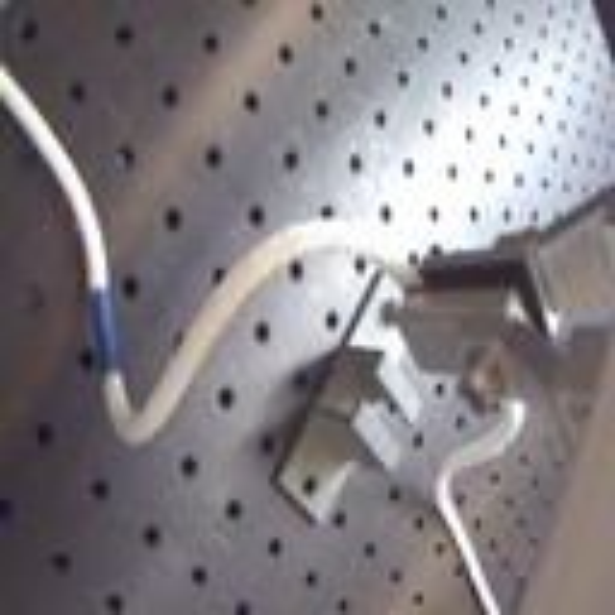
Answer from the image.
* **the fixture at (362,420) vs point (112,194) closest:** point (112,194)
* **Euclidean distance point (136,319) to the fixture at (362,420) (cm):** 9.1
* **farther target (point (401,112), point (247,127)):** point (401,112)
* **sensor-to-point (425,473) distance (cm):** 26.3
